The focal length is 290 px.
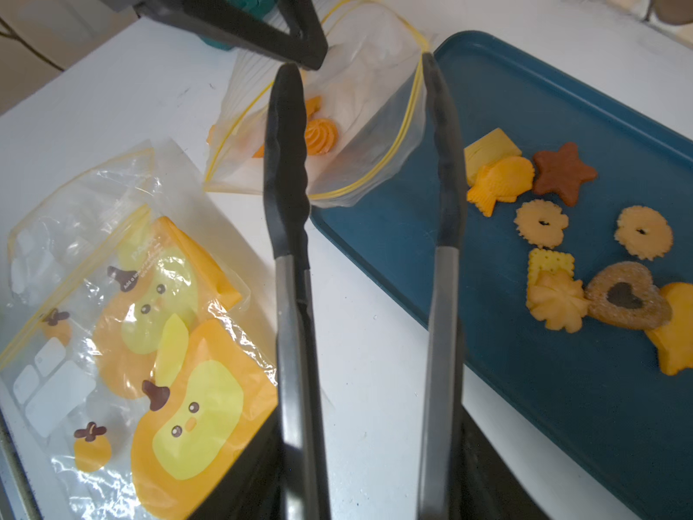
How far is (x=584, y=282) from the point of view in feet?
0.745

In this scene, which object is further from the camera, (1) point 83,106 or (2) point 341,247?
(1) point 83,106

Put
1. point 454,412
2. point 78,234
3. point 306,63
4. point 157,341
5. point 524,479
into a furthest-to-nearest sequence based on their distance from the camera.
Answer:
point 78,234 > point 157,341 > point 524,479 > point 306,63 > point 454,412

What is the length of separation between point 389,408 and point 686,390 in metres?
0.216

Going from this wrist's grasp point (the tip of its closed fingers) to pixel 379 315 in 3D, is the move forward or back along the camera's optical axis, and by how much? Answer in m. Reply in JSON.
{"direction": "forward", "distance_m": 0.151}

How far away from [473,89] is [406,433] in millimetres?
308

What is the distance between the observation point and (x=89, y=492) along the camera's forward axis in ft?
0.786

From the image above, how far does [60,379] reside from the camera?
0.830 ft

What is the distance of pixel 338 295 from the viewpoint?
0.838ft

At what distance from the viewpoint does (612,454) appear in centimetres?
19.6

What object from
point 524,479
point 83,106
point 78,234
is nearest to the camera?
point 524,479

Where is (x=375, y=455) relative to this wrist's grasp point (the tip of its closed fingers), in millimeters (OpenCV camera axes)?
(16, 87, 123)

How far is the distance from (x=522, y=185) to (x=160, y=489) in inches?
14.34

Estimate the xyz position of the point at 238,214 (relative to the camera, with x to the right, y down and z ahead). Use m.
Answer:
(-0.104, -0.042, 0.290)

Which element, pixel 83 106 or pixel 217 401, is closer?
pixel 217 401

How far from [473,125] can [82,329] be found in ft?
1.263

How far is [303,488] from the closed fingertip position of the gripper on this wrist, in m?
0.031

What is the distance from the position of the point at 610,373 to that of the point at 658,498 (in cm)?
7.5

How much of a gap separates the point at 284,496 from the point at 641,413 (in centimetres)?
26.7

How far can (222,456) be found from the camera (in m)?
0.220

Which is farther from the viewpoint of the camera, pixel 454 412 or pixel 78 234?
pixel 78 234

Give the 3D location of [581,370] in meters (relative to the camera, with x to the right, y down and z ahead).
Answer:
(0.179, 0.078, 0.212)

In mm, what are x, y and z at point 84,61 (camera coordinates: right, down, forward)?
(-328, -232, 381)

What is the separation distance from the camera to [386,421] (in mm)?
224

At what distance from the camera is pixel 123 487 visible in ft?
0.775

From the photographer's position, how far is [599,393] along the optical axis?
206mm

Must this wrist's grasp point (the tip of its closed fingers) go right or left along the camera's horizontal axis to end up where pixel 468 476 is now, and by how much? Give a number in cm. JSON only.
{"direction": "right", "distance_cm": 2.4}
